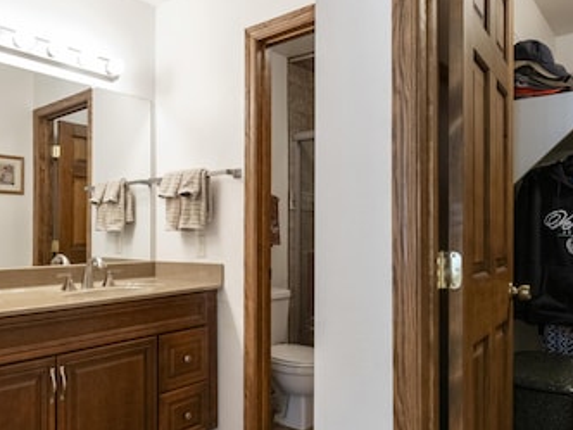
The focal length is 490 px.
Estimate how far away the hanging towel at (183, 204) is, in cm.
260.7
